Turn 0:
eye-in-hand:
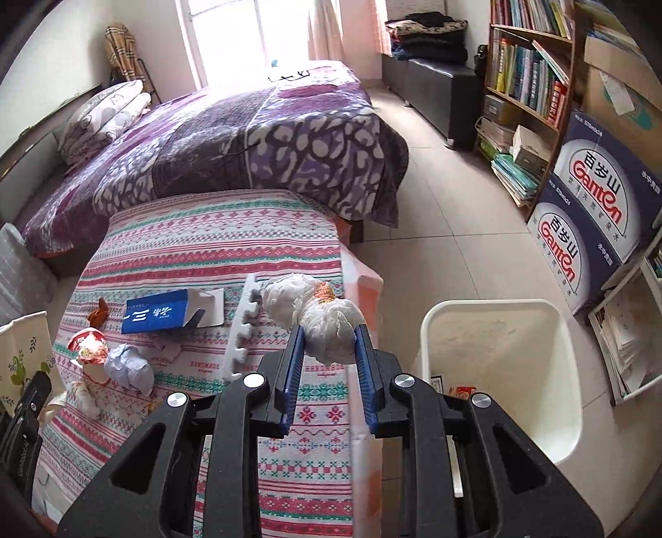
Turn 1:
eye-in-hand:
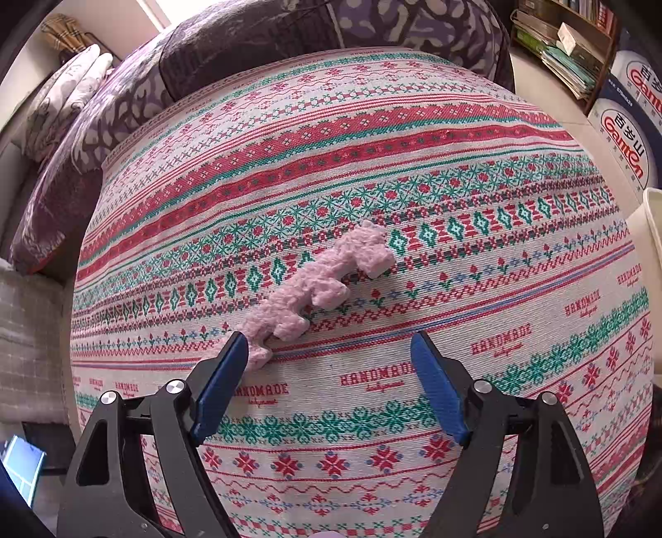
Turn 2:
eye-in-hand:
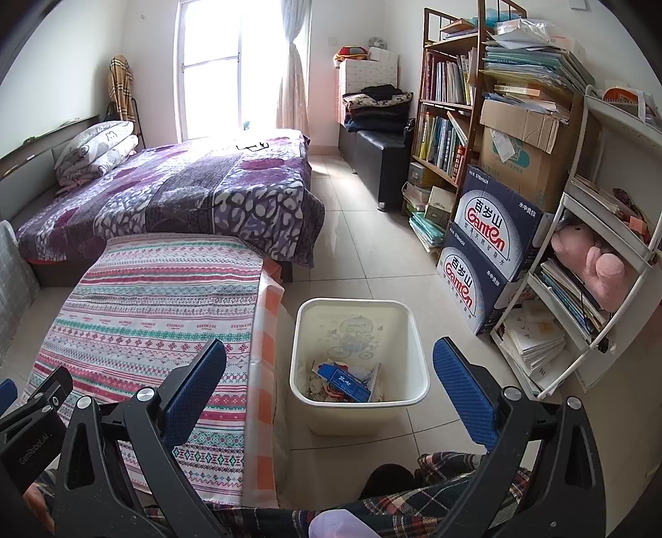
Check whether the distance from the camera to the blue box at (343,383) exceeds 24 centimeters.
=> Yes.
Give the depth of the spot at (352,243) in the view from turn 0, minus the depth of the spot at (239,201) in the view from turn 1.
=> 53.3 centimeters.
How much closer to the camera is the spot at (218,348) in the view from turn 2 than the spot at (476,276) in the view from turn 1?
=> 2.1 centimeters.
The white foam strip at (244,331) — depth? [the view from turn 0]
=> 25.8 centimeters.
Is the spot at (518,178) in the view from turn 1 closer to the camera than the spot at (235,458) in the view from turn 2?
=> Yes.
